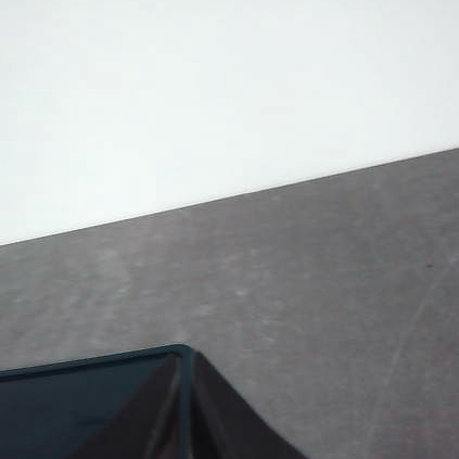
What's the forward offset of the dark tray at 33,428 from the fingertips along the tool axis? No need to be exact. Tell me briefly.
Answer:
The axial distance from the jaws to the dark tray at 33,428 is 24 cm.
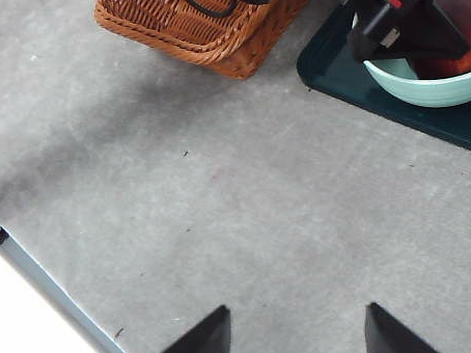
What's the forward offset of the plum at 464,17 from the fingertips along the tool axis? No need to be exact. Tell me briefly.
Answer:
The axial distance from the jaws to the plum at 464,17 is 22 cm.
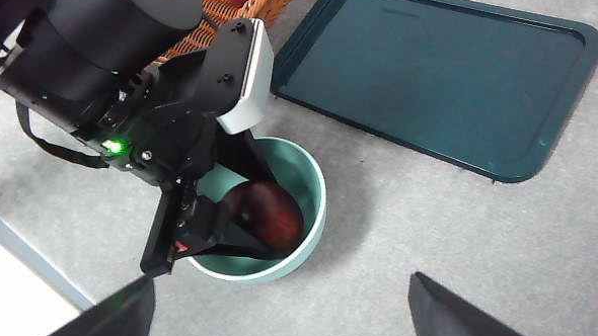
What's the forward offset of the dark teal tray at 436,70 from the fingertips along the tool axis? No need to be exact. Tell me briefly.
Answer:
The axial distance from the jaws to the dark teal tray at 436,70 is 31 cm.
